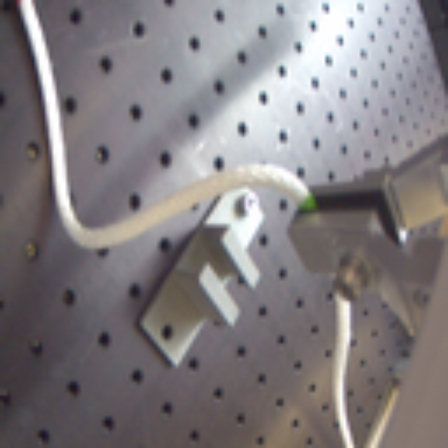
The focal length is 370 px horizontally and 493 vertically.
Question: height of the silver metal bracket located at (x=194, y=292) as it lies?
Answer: Roughly 1.1 inches

